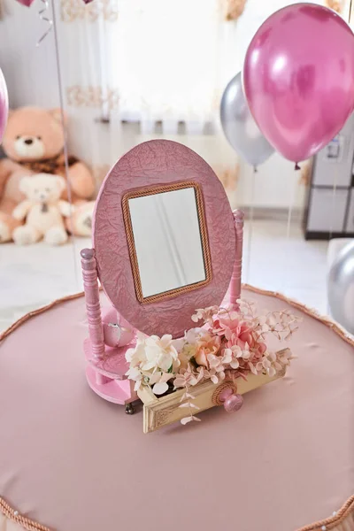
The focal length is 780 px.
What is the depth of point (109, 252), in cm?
200.2
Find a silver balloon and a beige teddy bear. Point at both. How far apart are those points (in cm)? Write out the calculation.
Silver balloon: pixel (242, 125), depth ≈ 299.0 cm
Beige teddy bear: pixel (42, 211), depth ≈ 403.4 cm
Difference across the image ≈ 98.5 cm
Depth difference = 403.4 − 299.0 = 104.4 cm
Straight-line distance = √(difference across the image² + depth difference²) = √(98.5² + 104.4²) = 143.5 cm
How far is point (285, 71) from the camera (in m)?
2.32
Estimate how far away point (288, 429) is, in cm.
199.9
